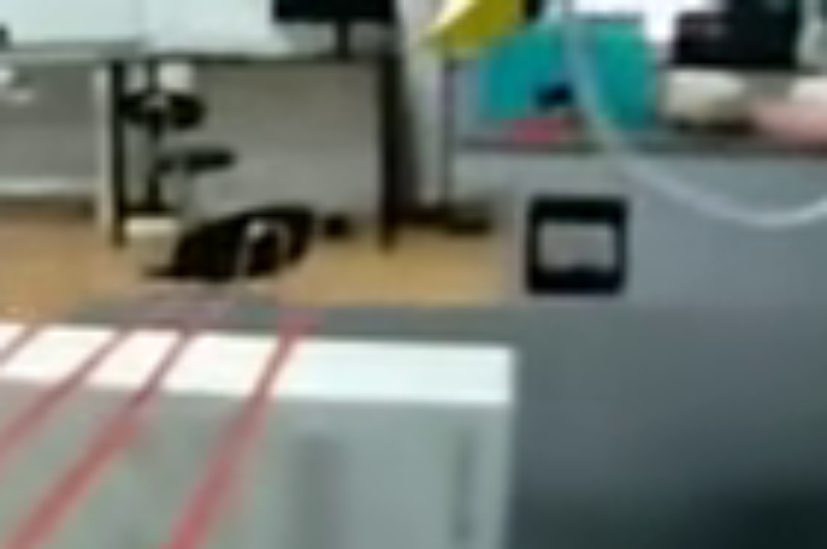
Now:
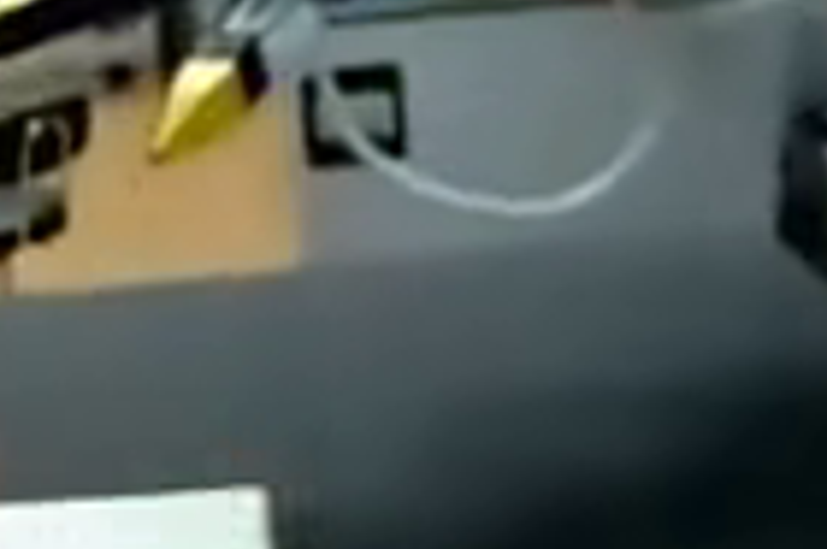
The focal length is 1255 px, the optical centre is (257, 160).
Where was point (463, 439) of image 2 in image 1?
[689, 439]
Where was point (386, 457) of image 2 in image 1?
[615, 449]
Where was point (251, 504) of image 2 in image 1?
[499, 360]
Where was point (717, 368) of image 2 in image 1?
out of view
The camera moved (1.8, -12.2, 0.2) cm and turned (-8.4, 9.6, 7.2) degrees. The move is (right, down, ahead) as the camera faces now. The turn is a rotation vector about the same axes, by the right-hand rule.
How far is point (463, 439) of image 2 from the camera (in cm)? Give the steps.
Same point in image 1: (689, 439)
Lens distortion: too large to triangulate
Depth: about 66.6 cm
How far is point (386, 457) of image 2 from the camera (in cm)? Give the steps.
Same point in image 1: (615, 449)
Lens distortion: too large to triangulate
Depth: about 65.8 cm
